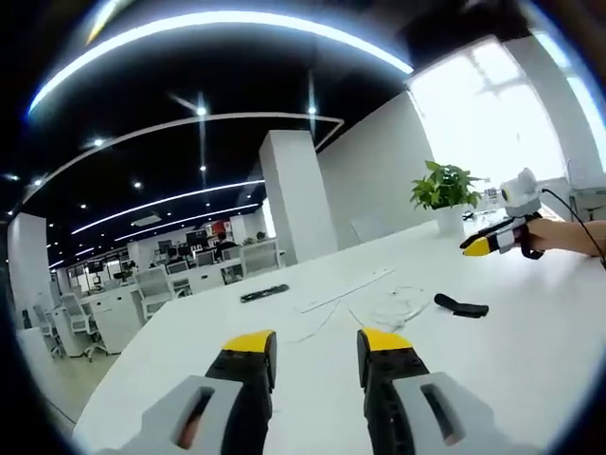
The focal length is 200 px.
From where this photo was taken, how far away is the surface at (377, 111)? A rough figure will do.
Around 249 centimetres.
Is the surface at (448, 130) nearer to the camera than the surface at (383, 181), or the other way round?
It looks like the surface at (448, 130) is nearer.
Pick the farther one: the surface at (310, 193) or the surface at (418, 348).
The surface at (310, 193) sits farther back.
At what distance from the camera does the surface at (363, 262) appear? A rough figure will do.
That's 72 centimetres.
distance camera the surface at (269, 69)
A rough figure will do.
About 165 centimetres.
Please compute the straight-line distance between the surface at (448, 130) and the surface at (377, 111). A rough figure will do.
Somewhere around 117 centimetres.
